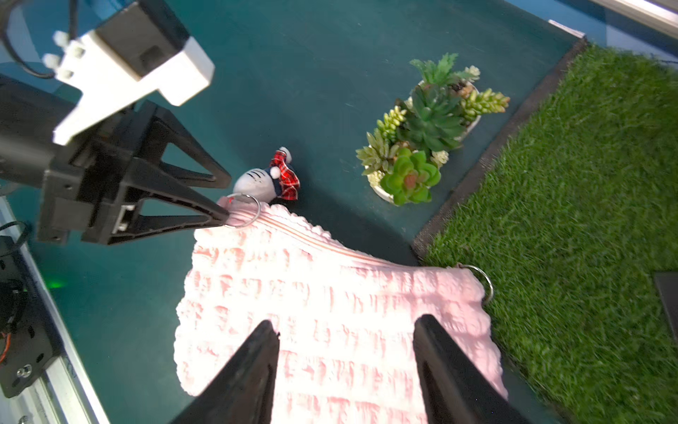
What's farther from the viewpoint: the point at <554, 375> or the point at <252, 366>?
The point at <554, 375>.
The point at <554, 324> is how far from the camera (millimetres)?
239 mm.
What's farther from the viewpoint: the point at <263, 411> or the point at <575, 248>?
The point at <575, 248>.
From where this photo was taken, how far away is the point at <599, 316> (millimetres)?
235 mm.
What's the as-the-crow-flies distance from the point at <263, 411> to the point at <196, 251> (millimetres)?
192 mm.
